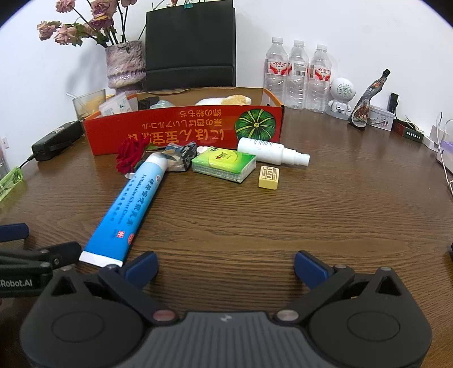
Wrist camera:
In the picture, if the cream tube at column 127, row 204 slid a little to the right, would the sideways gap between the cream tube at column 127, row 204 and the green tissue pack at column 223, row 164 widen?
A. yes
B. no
B
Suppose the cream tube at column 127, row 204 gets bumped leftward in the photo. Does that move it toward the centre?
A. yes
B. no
B
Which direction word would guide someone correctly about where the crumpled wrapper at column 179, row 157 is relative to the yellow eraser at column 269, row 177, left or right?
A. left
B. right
A
